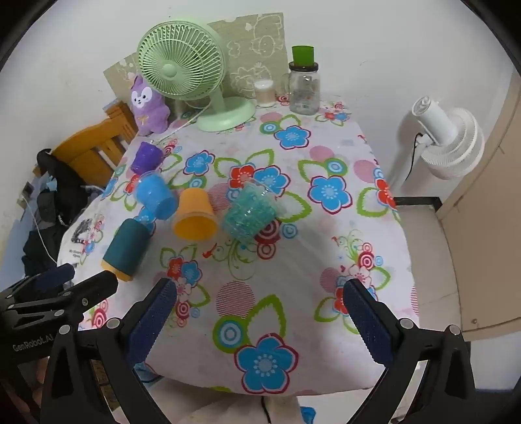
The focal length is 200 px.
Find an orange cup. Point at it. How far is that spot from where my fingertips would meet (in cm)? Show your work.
Where the fingertips would meet: at (260, 278), depth ≈ 12.9 cm
Orange cup: at (190, 209), depth ≈ 27.8 cm
Ahead = object depth - fingertip depth = 27.8 - 12.9 = 14.9 cm
Right of the fingertips ≈ -9.9 cm
Down from the fingertips ≈ -5.6 cm
Distance = √(ahead² + right² + down²) = √(14.9² + (-9.9)² + (-5.6)²) = 18.7 cm
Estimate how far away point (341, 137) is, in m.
0.41
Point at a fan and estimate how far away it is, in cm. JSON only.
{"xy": [187, 72], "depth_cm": 29.6}
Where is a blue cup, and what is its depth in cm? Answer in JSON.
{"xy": [150, 192], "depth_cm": 33.2}
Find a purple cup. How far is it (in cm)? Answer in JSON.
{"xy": [149, 156], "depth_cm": 41.5}
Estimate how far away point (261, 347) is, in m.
0.24
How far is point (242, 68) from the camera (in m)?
0.47
